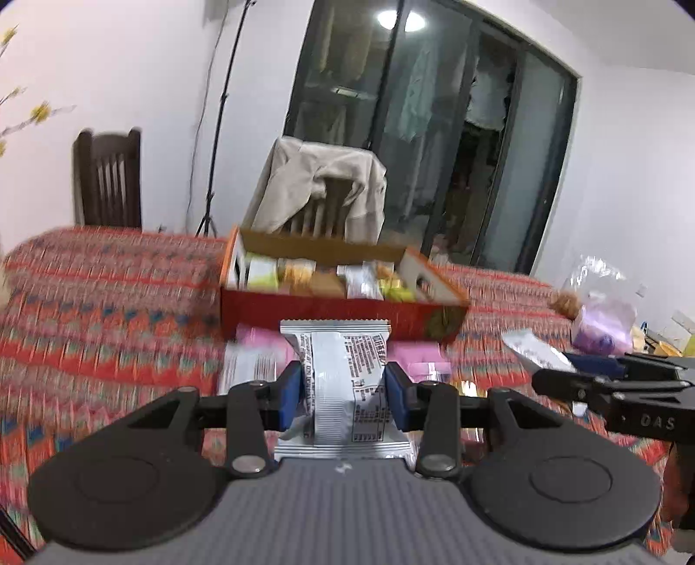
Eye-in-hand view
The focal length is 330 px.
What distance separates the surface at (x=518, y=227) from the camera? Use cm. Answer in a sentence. The camera is separated from the surface at (x=518, y=227) by 248.9 cm.
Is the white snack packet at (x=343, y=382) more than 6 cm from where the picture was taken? yes
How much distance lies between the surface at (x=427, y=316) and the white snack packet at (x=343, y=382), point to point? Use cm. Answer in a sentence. A string stretched from the surface at (x=427, y=316) to the white snack packet at (x=343, y=382) would measure 30.0 cm.
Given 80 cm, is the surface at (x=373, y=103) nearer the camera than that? no
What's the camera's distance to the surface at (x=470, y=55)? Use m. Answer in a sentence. The z-distance from the camera to the surface at (x=470, y=55) is 1.757 m.
